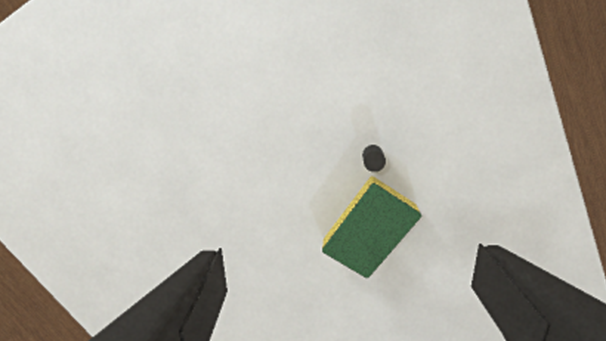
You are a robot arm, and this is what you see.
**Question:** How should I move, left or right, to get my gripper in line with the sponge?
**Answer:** right

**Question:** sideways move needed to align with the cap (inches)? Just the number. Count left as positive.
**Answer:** -1.6

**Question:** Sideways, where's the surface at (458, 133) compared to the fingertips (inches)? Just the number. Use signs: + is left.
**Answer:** -4.8

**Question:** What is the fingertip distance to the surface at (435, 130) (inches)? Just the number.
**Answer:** 9.8

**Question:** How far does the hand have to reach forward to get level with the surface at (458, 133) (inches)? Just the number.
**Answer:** 8.9

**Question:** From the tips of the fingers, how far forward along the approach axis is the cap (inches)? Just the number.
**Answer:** 8.2

